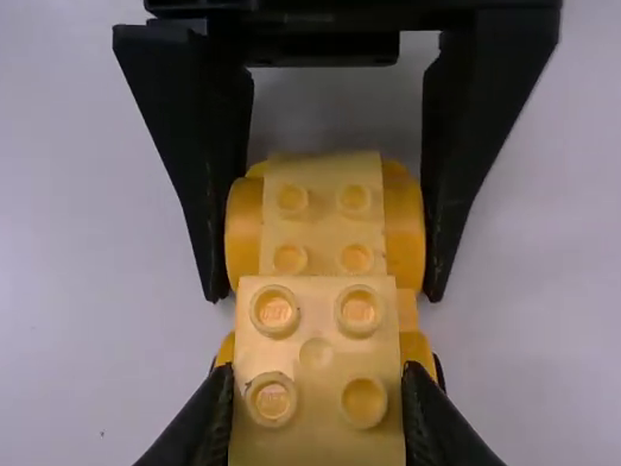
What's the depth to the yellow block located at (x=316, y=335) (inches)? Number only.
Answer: 3.5
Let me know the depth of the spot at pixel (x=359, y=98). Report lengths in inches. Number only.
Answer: 7.1
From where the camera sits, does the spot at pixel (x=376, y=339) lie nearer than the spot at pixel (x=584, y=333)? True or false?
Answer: true
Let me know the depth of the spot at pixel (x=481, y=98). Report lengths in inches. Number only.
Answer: 4.2
